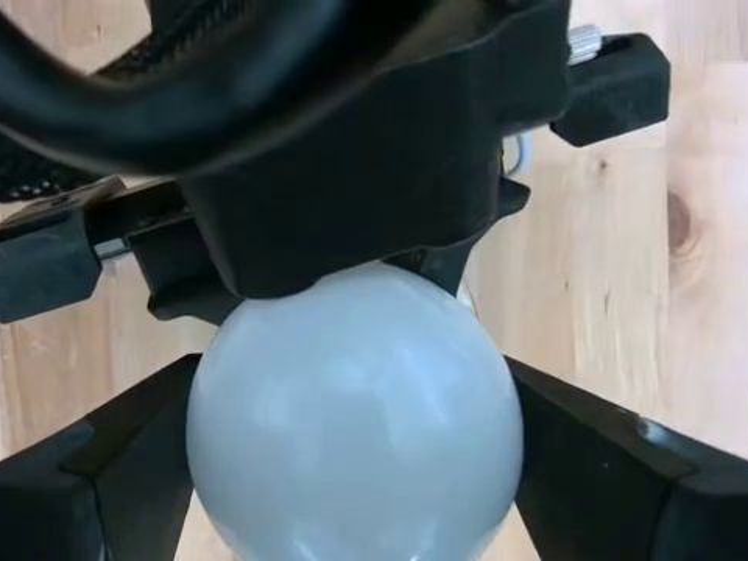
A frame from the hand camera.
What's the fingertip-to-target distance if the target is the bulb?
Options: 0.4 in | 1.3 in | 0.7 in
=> 1.3 in
